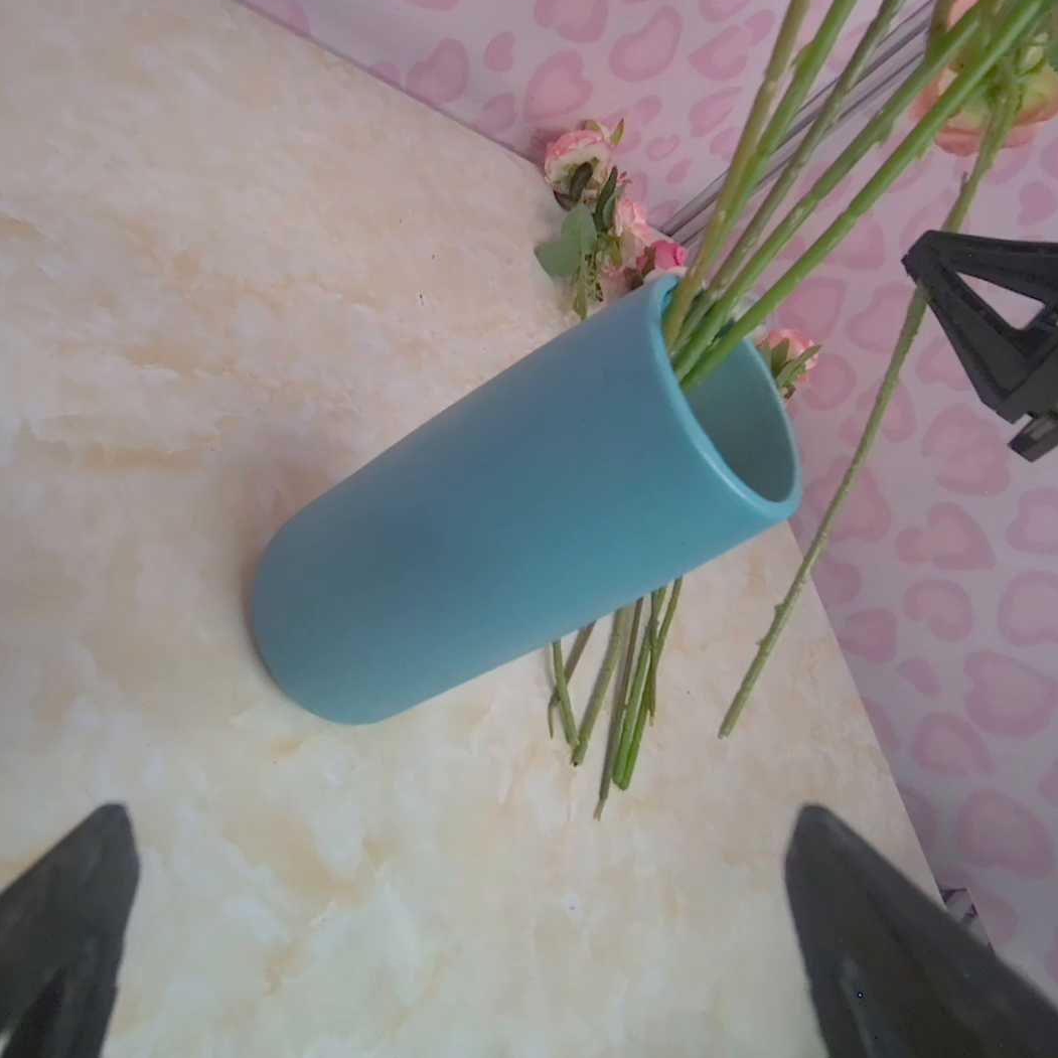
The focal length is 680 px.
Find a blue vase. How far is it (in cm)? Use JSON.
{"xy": [584, 481], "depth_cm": 18.2}
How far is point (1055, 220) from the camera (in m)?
0.62
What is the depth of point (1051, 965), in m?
0.59
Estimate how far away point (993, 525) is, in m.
0.65
